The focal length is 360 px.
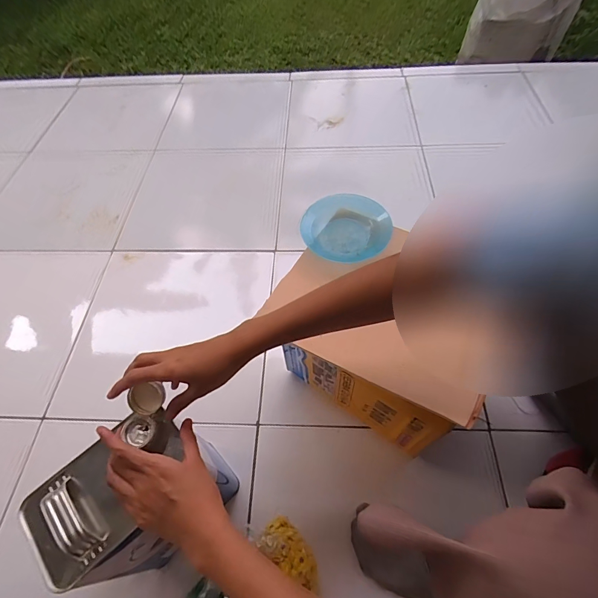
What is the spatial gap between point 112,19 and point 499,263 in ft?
7.505

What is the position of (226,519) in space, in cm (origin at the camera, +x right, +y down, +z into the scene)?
(-6.7, 20.4, 33.3)

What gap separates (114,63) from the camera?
169.7 centimetres

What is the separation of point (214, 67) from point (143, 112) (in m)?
0.616

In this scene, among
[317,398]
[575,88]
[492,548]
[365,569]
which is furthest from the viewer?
[575,88]

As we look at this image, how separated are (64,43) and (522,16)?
80.52 inches

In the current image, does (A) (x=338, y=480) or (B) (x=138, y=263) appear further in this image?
(B) (x=138, y=263)

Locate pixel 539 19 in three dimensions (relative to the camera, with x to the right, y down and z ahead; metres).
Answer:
(0.803, -0.934, 1.199)

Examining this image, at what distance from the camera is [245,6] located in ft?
6.853

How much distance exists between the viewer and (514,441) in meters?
0.598

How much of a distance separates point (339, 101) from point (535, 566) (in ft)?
4.026

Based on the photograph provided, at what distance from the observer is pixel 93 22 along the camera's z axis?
189.0 cm

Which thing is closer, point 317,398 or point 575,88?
point 317,398

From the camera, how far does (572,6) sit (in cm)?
117.0

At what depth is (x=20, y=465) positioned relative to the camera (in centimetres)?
60.0

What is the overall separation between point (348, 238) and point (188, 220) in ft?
2.929

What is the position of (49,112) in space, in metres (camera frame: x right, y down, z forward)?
(-0.965, -0.724, 1.392)

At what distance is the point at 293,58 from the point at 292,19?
0.513 metres

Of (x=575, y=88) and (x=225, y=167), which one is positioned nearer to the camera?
(x=225, y=167)

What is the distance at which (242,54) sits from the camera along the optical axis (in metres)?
1.760

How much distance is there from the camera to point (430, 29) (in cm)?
209.4

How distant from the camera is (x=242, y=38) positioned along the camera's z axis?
1842 millimetres

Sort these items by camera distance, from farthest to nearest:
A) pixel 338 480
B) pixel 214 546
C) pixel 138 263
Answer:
pixel 138 263 → pixel 338 480 → pixel 214 546
